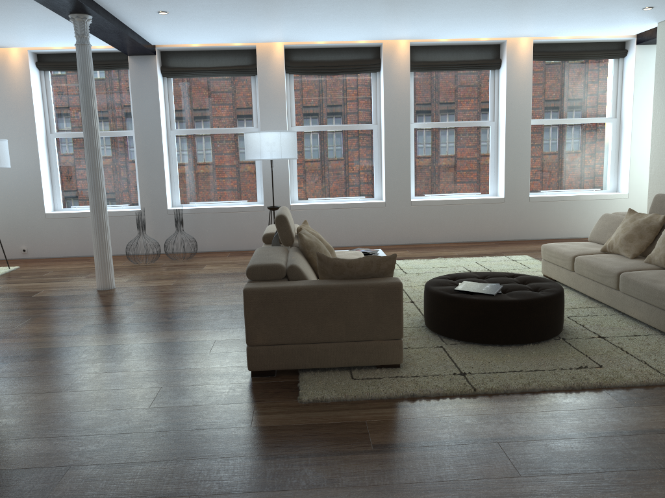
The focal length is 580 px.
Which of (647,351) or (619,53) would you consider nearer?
(647,351)

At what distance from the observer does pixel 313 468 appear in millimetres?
2574

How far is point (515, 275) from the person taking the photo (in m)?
4.78

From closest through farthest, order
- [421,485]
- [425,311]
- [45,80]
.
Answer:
[421,485] < [425,311] < [45,80]

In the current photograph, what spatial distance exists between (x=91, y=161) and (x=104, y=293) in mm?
1412

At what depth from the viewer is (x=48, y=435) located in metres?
2.96

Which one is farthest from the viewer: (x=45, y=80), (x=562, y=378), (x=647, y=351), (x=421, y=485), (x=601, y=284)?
(x=45, y=80)

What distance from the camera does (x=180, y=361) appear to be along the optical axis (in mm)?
4001

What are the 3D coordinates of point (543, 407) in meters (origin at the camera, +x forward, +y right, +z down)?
(3.11, 1.14, 0.86)

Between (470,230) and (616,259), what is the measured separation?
3.79 m

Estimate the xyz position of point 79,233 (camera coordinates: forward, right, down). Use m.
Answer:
(8.60, -3.78, -0.23)

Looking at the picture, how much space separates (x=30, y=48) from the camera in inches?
321

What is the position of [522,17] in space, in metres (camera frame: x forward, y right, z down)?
(7.05, 2.33, -2.84)

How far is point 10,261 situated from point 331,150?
5.03 m

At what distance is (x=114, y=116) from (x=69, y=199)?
145 centimetres

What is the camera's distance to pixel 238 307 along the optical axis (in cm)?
541

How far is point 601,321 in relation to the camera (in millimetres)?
4551

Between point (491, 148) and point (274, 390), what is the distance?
6737 mm

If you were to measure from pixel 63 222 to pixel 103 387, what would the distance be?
5.74 meters

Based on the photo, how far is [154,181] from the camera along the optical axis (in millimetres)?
8545

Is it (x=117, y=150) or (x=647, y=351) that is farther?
(x=117, y=150)

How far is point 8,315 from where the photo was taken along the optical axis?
5.38 m

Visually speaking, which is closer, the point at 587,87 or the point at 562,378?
the point at 562,378
